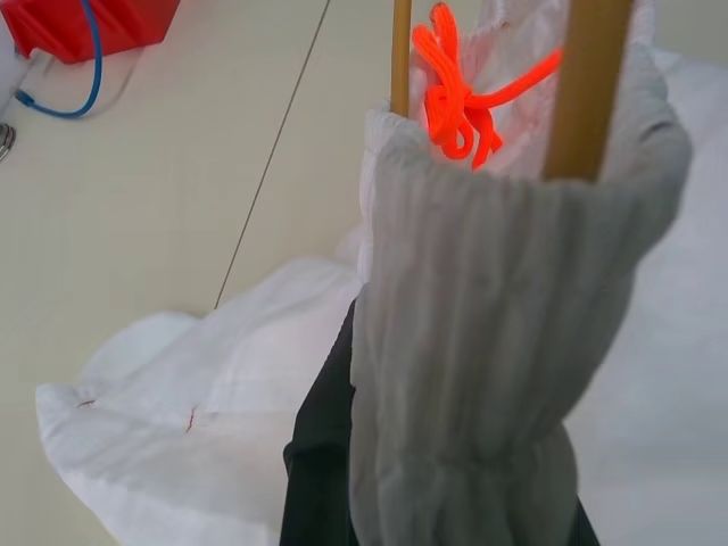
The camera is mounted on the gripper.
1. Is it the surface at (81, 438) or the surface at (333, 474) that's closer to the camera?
The surface at (333, 474)
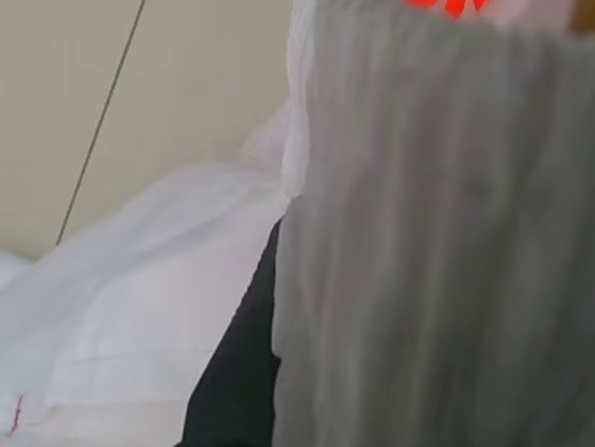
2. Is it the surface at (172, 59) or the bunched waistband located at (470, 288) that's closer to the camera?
The bunched waistband located at (470, 288)
